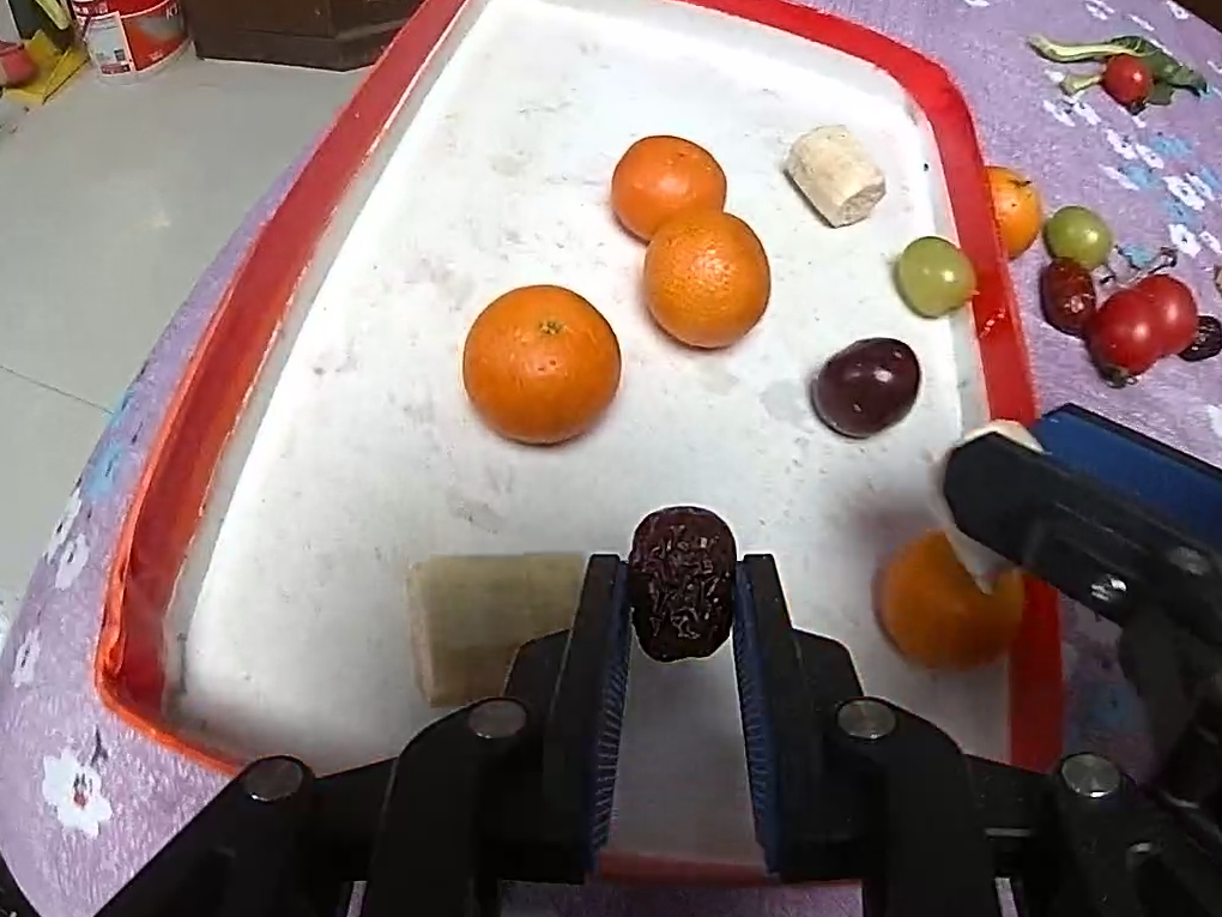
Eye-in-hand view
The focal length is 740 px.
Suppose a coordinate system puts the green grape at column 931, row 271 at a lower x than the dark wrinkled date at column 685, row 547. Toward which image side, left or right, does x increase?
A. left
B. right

A

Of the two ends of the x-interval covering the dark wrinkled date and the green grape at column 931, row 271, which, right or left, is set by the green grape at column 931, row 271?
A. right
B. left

A

